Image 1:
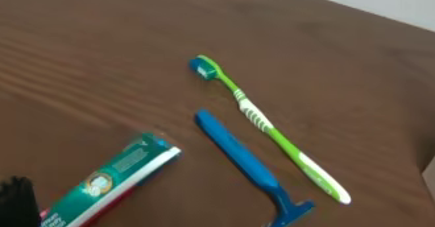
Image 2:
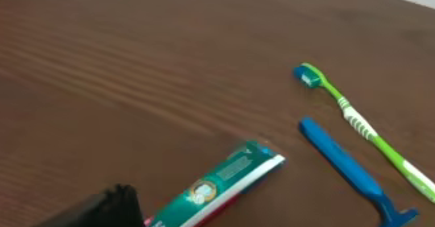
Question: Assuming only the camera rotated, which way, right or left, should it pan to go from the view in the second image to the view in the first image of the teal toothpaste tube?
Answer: right

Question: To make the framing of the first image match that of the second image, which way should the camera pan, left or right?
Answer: left

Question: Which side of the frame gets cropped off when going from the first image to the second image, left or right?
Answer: right

